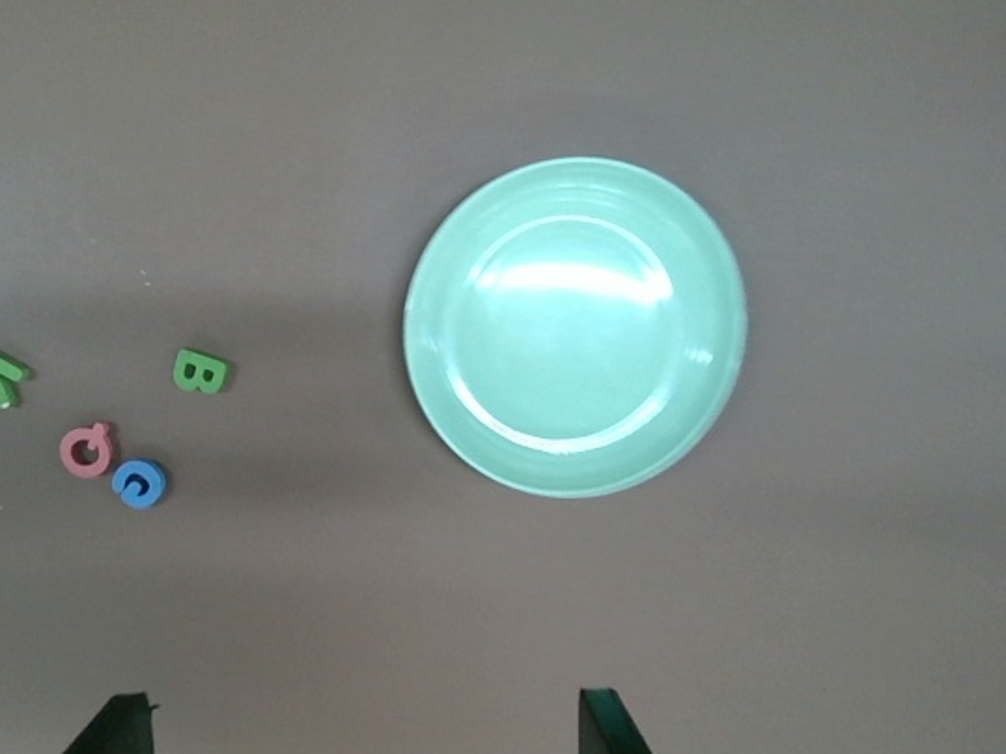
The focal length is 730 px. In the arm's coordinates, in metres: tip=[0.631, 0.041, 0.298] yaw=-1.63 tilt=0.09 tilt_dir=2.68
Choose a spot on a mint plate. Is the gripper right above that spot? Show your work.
Mint plate: at (575, 325)
Where the gripper would land: (408, 438)
Gap right in the picture ≈ 0.103 m
Gap up in the picture ≈ 0.070 m
Picture right, in the arm's axes = (cos(yaw), sin(yaw)) = (cos(-1.63), sin(-1.63)) = (-0.059, -0.998)
Picture up, in the arm's axes = (-sin(yaw), cos(yaw)) = (0.998, -0.059)
Move = gap right × picture right + gap up × picture up = 0.103 × (-0.059, -0.998) + 0.070 × (0.998, -0.059) = (0.064, -0.107) m
Target = tip + move = (0.631, 0.041) + (0.064, -0.107) = (0.695, -0.066) m
Length of the move = √(0.064² + (-0.107)²) = 0.125 m
Lined up (within 0.02 m)? 0.125 ≥ 0.02, so no
